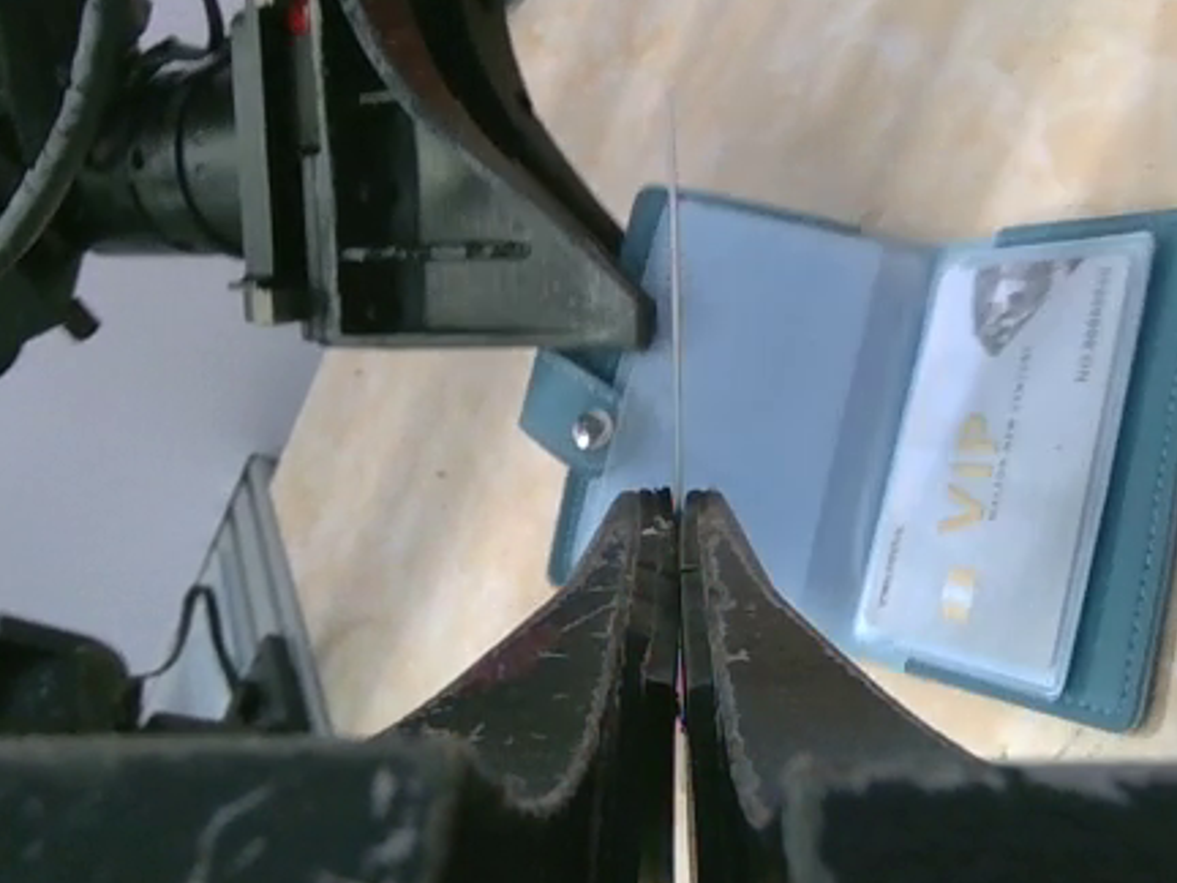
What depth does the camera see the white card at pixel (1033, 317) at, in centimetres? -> Maybe 26.0 cm.
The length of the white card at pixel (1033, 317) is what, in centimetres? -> close to 9.6 cm
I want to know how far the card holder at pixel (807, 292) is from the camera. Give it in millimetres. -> Approximately 280 mm.
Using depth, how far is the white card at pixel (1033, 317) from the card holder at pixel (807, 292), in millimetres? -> Approximately 53 mm.
